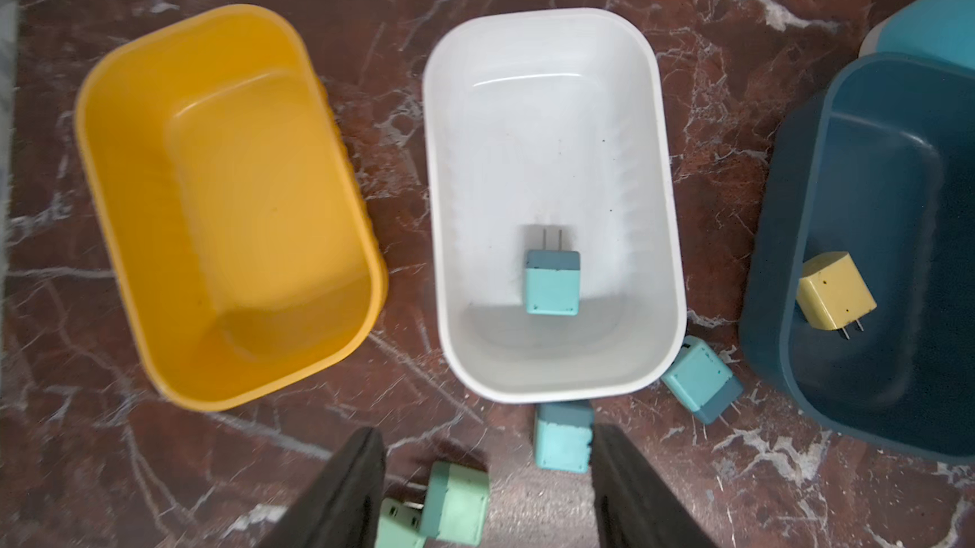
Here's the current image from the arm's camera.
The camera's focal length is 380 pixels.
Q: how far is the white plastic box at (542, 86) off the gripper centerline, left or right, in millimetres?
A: right by 48 millimeters
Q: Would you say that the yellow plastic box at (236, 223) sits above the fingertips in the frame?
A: yes
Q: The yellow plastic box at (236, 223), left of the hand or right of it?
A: left
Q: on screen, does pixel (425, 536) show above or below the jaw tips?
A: below
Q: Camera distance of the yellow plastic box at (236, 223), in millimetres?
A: 315 millimeters
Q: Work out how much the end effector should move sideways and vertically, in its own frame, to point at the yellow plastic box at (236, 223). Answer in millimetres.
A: left by 206 millimeters / down by 50 millimeters
